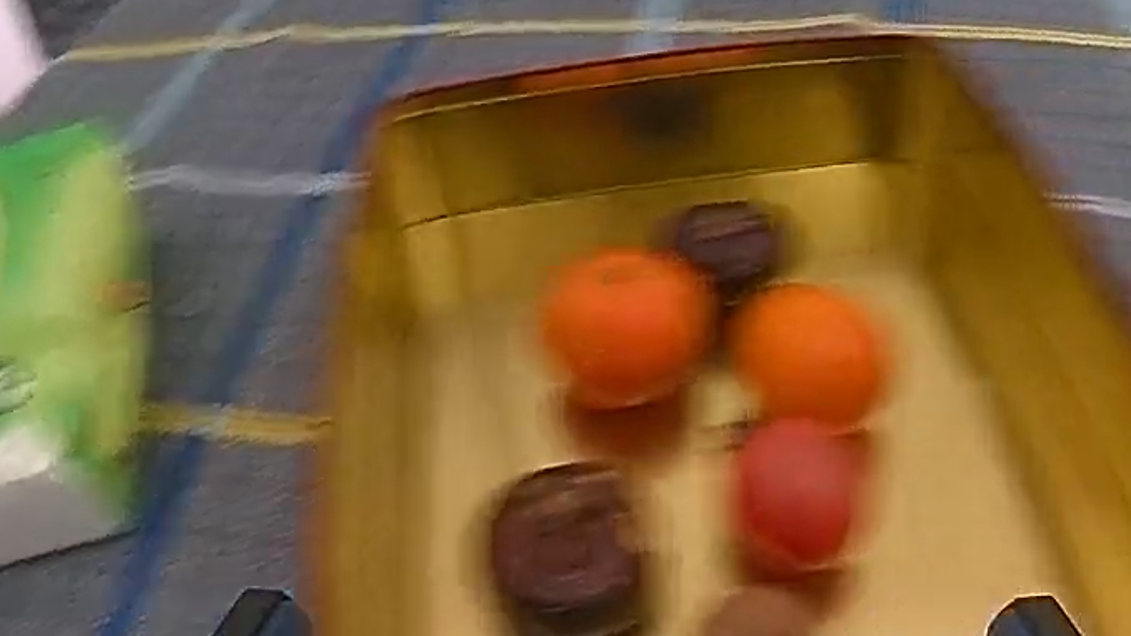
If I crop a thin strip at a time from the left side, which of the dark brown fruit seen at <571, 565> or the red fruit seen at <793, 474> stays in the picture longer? the red fruit
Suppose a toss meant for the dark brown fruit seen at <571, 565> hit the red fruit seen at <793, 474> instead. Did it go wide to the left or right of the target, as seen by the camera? right
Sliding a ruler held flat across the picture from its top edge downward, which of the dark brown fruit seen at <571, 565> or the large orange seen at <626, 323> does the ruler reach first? the large orange
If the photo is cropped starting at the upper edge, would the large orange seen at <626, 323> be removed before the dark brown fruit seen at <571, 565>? yes
